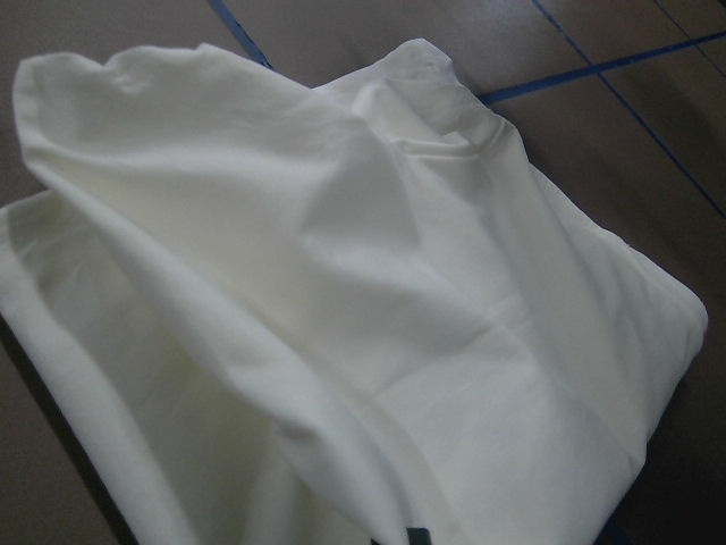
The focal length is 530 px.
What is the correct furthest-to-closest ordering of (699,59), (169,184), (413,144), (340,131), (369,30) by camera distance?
1. (699,59)
2. (369,30)
3. (413,144)
4. (340,131)
5. (169,184)

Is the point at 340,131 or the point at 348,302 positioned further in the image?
the point at 340,131

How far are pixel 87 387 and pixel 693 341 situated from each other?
13.29 inches

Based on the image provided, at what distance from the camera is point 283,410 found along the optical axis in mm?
167

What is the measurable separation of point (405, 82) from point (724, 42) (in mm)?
876

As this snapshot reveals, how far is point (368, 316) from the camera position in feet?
0.759

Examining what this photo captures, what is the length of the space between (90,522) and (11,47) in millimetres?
202

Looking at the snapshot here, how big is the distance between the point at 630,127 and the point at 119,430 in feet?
1.720

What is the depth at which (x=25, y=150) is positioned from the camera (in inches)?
7.90

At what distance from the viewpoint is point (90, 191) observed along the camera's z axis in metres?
0.207

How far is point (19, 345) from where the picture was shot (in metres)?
0.177

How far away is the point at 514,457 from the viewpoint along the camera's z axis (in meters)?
0.225

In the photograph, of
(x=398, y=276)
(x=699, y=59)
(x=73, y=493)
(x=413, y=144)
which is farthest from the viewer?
(x=699, y=59)

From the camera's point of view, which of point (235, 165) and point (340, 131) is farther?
point (340, 131)

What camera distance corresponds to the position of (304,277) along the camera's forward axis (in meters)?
0.227

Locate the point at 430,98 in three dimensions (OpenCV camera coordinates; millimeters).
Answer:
(43, -114, 339)

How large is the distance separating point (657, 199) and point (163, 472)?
0.457 meters

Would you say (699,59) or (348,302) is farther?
(699,59)

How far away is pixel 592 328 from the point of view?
11.75 inches

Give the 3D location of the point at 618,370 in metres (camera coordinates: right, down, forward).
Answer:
(0.141, 0.053, 0.292)

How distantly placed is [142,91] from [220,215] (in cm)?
6.7

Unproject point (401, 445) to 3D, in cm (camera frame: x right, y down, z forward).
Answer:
(1.5, 6.8, 21.1)

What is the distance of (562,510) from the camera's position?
222 mm
